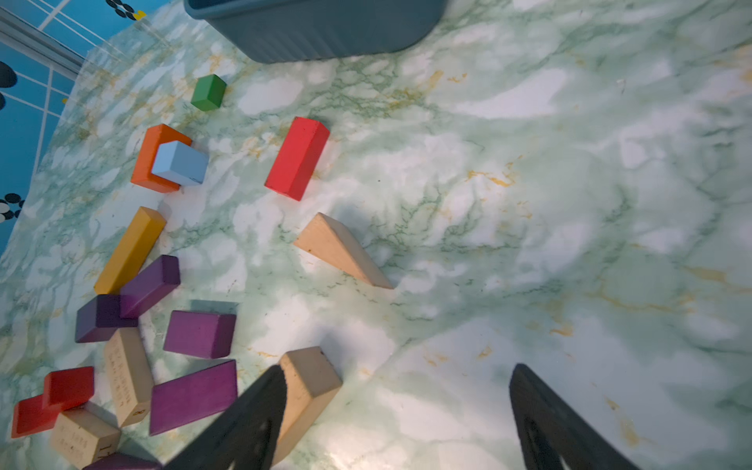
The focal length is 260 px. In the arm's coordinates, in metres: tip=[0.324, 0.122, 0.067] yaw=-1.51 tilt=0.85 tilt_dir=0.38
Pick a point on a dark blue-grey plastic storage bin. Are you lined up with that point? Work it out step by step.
Dark blue-grey plastic storage bin: pixel (278, 30)
Spot straight below the gripper: (427, 361)
Offset right in the picture ≈ -0.104 m
Offset up in the picture ≈ 0.231 m
Picture right, in the arm's axes = (cos(yaw), sin(yaw)) = (cos(-1.51), sin(-1.51)) = (0.061, -0.998)
Picture up, in the arm's axes = (-sin(yaw), cos(yaw)) = (0.998, 0.061)
Move = offset right * picture right + offset up * picture up = -0.104 * (0.061, -0.998) + 0.231 * (0.998, 0.061) = (0.224, 0.118) m
Goal = tip + move = (0.324, 0.122) + (0.224, 0.118) = (0.548, 0.240) m
Length of the move = sqrt(0.224^2 + 0.118^2) = 0.253 m
Lined up (within 0.02 m)? 0.253 >= 0.02, so no
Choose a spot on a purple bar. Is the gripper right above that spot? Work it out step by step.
Purple bar: pixel (199, 333)
Spot straight below the gripper: (427, 361)
Offset right in the picture ≈ -0.167 m
Offset up in the picture ≈ 0.011 m
Picture right, in the arm's axes = (cos(yaw), sin(yaw)) = (cos(-1.51), sin(-1.51)) = (0.061, -0.998)
Picture up, in the arm's axes = (-sin(yaw), cos(yaw)) = (0.998, 0.061)
Move = offset right * picture right + offset up * picture up = -0.167 * (0.061, -0.998) + 0.011 * (0.998, 0.061) = (0.001, 0.167) m
Goal = tip + move = (0.324, 0.122) + (0.001, 0.167) = (0.325, 0.289) m
Length of the move = sqrt(0.001^2 + 0.167^2) = 0.167 m
Lined up (within 0.02 m)? 0.167 >= 0.02, so no
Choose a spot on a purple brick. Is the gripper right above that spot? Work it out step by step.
Purple brick: pixel (202, 394)
Spot straight below the gripper: (427, 361)
Offset right in the picture ≈ -0.159 m
Offset up in the picture ≈ -0.025 m
Picture right, in the arm's axes = (cos(yaw), sin(yaw)) = (cos(-1.51), sin(-1.51)) = (0.061, -0.998)
Picture up, in the arm's axes = (-sin(yaw), cos(yaw)) = (0.998, 0.061)
Move = offset right * picture right + offset up * picture up = -0.159 * (0.061, -0.998) + (-0.025) * (0.998, 0.061) = (-0.035, 0.157) m
Goal = tip + move = (0.324, 0.122) + (-0.035, 0.157) = (0.289, 0.279) m
Length of the move = sqrt((-0.035)^2 + 0.157^2) = 0.161 m
Lined up (within 0.02 m)? 0.161 >= 0.02, so no
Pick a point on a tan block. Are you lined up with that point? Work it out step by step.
Tan block: pixel (126, 364)
Spot straight below the gripper: (427, 361)
Offset right in the picture ≈ -0.254 m
Offset up in the picture ≈ -0.013 m
Picture right, in the arm's axes = (cos(yaw), sin(yaw)) = (cos(-1.51), sin(-1.51)) = (0.061, -0.998)
Picture up, in the arm's axes = (-sin(yaw), cos(yaw)) = (0.998, 0.061)
Move = offset right * picture right + offset up * picture up = -0.254 * (0.061, -0.998) + (-0.013) * (0.998, 0.061) = (-0.028, 0.253) m
Goal = tip + move = (0.324, 0.122) + (-0.028, 0.253) = (0.296, 0.375) m
Length of the move = sqrt((-0.028)^2 + 0.253^2) = 0.255 m
Lined up (within 0.02 m)? 0.255 >= 0.02, so no
